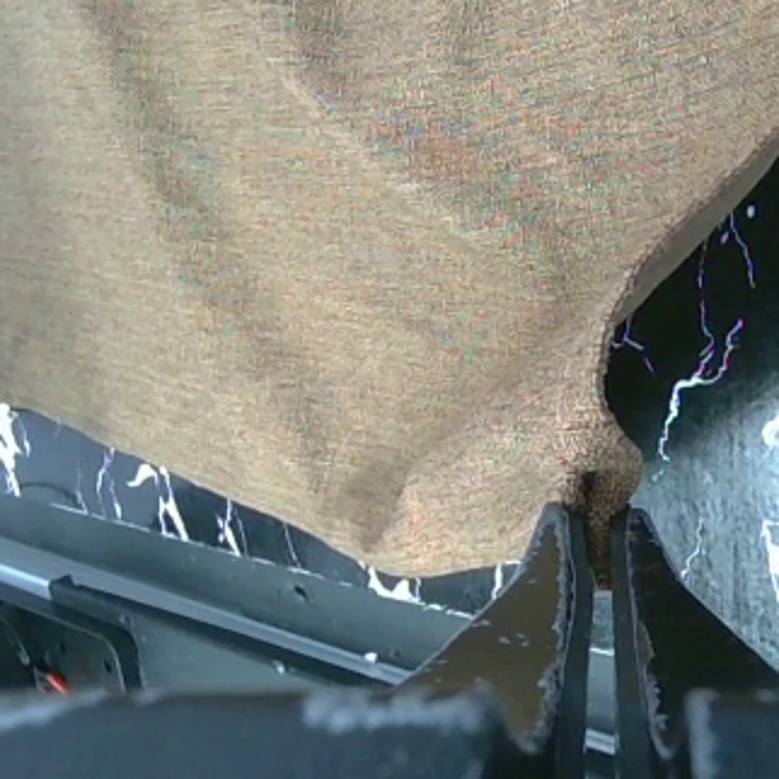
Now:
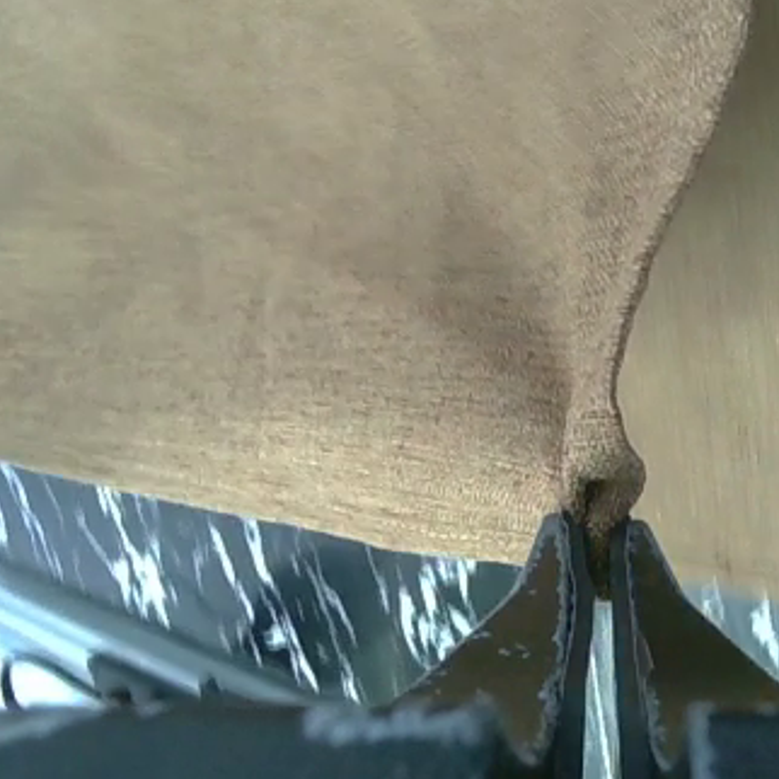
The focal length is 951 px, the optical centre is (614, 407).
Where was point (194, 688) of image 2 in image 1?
[43, 586]
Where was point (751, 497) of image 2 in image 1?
out of view
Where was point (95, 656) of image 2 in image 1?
out of view
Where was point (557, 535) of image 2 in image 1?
on the gripper
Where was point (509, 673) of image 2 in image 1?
on the gripper
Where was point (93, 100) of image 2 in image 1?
out of view
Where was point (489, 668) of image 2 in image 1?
on the gripper
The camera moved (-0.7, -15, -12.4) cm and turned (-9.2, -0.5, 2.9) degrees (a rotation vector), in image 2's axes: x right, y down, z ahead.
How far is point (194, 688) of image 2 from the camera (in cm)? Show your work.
Match in image 1: (43, 586)
Lens distortion: small
Corrected for the turn = (43, 586) rotated by (9.2, 0.5, -2.9) degrees = (71, 458)
Disparity in y = 458 - 688 = -230 px
Pixels from centre = 458 - 407 = 51 px
Depth = (focal length * move down - pixels from centre * move ahead) / disparity = (951 * (-15) - 51 * (-12.4)) / (-230) = (-14265 - (-632.4)) / (-230) = -13632.6 / (-230) = 59.3 cm
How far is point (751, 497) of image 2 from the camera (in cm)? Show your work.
Match in image 1: out of view, so can't triangulate
Depth by eye ≈ 30.3 cm
